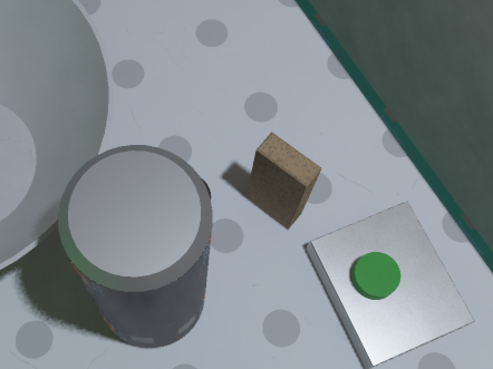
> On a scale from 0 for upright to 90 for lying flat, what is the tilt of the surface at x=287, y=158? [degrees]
~90 degrees
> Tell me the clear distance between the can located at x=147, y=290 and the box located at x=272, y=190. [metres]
~0.045 m
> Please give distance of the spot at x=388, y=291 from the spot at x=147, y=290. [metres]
~0.155 m
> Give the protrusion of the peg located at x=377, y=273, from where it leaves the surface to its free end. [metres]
~0.008 m
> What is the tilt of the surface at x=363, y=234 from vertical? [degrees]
~90 degrees
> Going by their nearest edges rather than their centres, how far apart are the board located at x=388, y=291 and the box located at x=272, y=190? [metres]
~0.013 m
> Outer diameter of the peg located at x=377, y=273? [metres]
~0.022 m
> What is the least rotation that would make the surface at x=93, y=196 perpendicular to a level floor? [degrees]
~90 degrees
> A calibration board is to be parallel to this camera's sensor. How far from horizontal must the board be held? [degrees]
~21 degrees
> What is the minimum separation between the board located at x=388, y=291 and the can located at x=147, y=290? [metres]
~0.057 m
